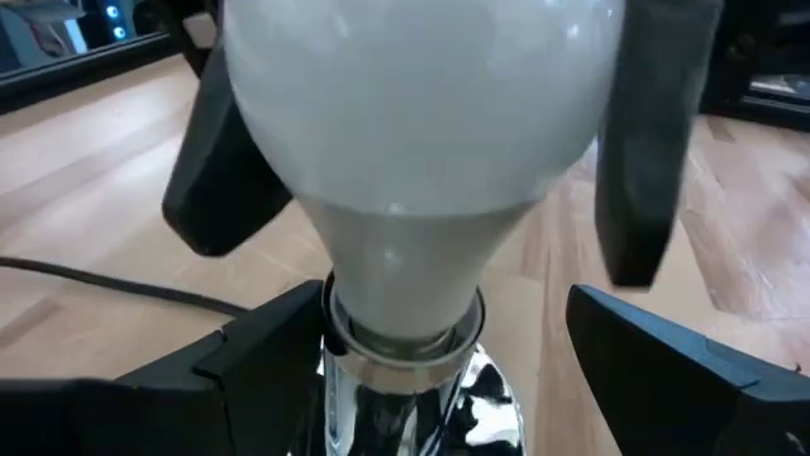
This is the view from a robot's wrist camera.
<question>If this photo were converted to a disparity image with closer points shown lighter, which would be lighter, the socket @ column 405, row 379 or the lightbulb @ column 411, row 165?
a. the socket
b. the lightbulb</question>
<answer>b</answer>
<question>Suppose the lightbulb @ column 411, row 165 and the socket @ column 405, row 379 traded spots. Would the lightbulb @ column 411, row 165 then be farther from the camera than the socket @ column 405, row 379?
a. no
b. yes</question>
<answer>b</answer>
